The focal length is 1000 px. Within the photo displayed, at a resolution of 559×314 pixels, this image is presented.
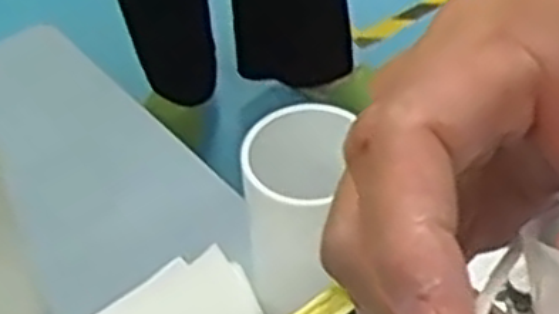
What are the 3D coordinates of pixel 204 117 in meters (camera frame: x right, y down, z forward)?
(-0.124, -0.065, 1.661)

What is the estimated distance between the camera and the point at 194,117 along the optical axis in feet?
5.410

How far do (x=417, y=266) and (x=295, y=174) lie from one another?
0.493m

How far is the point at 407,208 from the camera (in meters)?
0.175

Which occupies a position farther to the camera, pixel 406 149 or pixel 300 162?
pixel 300 162

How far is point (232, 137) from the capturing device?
65.12 inches

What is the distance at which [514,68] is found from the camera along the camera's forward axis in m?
0.196

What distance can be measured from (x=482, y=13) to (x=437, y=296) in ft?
0.214

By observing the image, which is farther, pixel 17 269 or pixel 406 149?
pixel 17 269

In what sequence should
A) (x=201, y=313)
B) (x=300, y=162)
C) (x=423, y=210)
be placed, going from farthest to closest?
(x=201, y=313)
(x=300, y=162)
(x=423, y=210)

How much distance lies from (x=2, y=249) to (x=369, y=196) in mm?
532

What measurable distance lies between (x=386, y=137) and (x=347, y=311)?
320mm

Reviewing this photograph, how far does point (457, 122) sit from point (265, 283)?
1.996 ft

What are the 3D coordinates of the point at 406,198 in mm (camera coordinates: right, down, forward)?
(22, 7, 176)

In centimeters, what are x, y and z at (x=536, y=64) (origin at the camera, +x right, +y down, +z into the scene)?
(5.1, -1.8, 19.8)

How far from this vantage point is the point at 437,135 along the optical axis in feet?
0.598

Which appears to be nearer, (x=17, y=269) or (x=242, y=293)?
(x=17, y=269)

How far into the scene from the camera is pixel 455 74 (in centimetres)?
19.1

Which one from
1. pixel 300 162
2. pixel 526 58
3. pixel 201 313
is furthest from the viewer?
pixel 201 313

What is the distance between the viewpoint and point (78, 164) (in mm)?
889

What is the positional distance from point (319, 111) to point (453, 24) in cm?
45.9

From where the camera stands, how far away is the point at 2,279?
26.92 inches

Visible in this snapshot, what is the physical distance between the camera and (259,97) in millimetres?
1739
